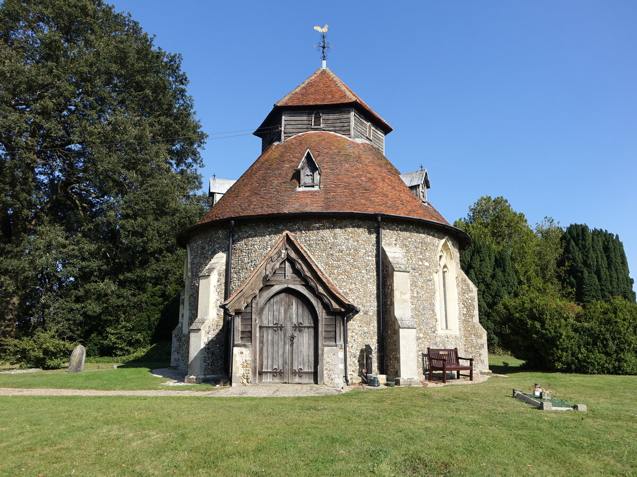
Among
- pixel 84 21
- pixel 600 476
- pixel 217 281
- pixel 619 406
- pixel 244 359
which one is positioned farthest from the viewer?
pixel 84 21

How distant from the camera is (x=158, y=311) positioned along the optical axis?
24.9 meters

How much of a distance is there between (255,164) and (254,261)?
20.3 feet

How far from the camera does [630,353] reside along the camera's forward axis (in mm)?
15398

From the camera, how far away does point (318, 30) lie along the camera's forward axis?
2269 cm

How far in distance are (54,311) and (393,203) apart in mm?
18384

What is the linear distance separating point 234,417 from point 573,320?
12979mm

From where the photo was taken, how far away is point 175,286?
2586cm

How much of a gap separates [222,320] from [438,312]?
7.57 m

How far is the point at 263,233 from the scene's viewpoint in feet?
50.6

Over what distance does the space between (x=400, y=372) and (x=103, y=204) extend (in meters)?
19.7

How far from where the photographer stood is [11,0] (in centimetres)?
2375

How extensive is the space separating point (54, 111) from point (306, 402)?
22.7m

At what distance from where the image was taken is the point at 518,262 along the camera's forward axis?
38.0 m

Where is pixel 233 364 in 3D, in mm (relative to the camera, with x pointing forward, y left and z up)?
(13047, 2453, -3645)

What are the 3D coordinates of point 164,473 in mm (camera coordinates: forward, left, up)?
(5566, 1894, -2885)

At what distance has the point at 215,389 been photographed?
12562 mm

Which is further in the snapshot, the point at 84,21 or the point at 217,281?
the point at 84,21

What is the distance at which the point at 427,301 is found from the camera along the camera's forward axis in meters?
15.6

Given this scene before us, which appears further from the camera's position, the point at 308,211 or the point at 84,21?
the point at 84,21

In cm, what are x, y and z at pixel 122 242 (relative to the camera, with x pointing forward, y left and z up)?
(2481, 1074, -22)

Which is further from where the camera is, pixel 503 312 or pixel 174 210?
pixel 174 210

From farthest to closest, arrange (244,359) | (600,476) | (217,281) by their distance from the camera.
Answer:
(217,281) → (244,359) → (600,476)
